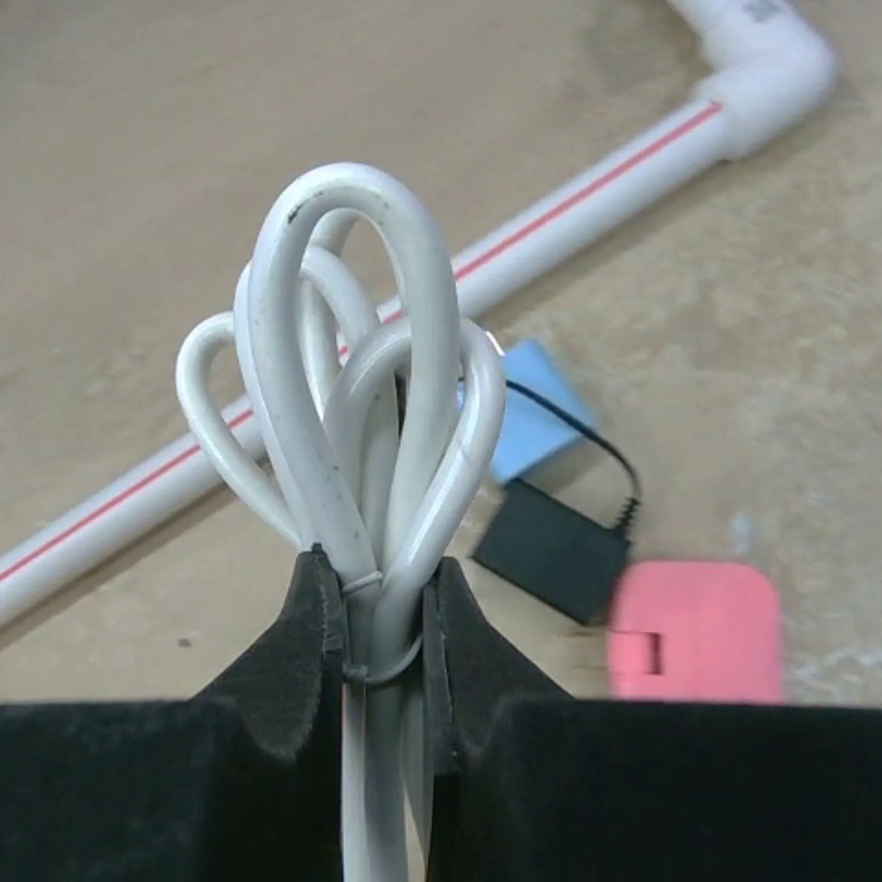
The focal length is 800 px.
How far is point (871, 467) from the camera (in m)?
0.29
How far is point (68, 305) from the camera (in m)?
0.37
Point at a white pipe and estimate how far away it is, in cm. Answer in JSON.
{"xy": [723, 127], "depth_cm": 29.8}
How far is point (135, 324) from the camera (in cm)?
36.2
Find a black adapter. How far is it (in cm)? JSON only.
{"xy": [554, 552], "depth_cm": 28.3}
